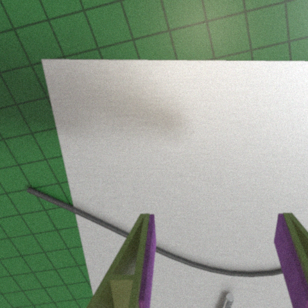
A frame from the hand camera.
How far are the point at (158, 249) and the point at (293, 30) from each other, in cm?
15.0 centimeters
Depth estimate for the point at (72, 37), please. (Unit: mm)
165 millimeters
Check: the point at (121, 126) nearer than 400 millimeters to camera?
Yes
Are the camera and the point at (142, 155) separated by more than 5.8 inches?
Yes
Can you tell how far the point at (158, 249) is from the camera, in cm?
22.8 centimeters
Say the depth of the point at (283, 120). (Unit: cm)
17.5 centimeters
